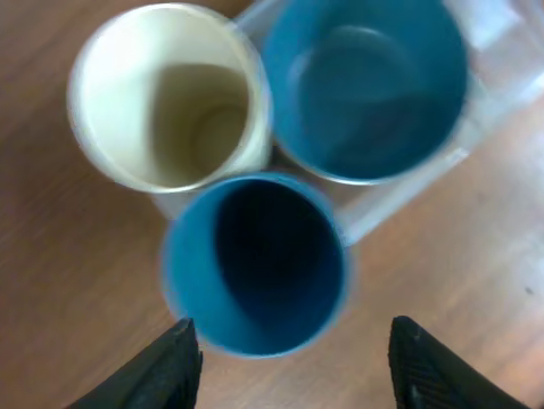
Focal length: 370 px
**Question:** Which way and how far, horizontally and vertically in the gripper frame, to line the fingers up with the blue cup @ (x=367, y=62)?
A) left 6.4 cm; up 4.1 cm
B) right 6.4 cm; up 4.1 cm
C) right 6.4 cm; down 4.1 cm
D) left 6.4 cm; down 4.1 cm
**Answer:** B

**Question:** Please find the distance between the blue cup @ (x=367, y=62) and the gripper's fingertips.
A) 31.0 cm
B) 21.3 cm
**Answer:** A

